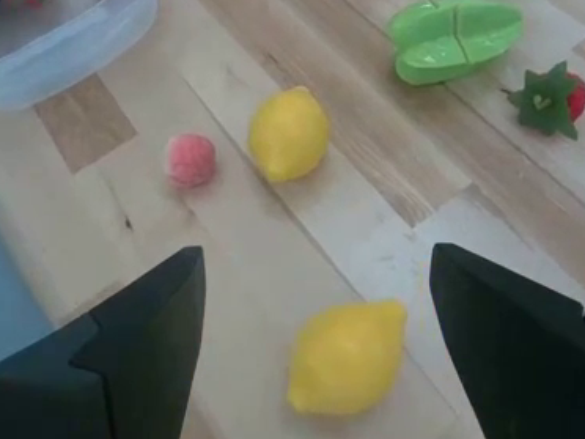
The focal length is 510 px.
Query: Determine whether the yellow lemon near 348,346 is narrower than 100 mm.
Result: Yep
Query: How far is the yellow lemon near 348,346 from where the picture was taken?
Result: 0.211 m
